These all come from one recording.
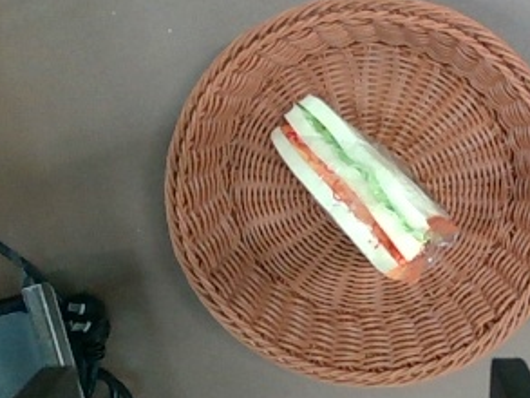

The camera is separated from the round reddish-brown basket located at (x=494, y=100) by 49 cm.
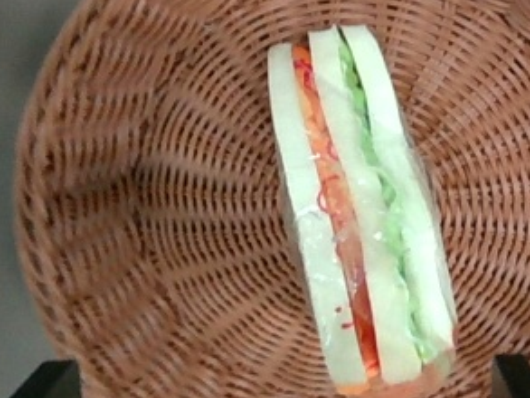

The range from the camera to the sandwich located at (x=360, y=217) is 25 cm.
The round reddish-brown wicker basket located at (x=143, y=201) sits 36 cm from the camera.
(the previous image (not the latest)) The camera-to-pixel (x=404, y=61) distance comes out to 50 cm.
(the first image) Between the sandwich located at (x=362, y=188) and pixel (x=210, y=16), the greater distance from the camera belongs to pixel (x=210, y=16).
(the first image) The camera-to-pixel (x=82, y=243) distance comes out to 60 cm.
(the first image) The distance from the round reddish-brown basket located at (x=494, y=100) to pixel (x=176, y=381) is 36 cm.
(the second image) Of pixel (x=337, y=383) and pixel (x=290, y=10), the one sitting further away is pixel (x=290, y=10).
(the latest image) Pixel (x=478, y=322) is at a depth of 34 cm.
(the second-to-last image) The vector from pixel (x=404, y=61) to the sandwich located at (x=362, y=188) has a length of 11 cm.
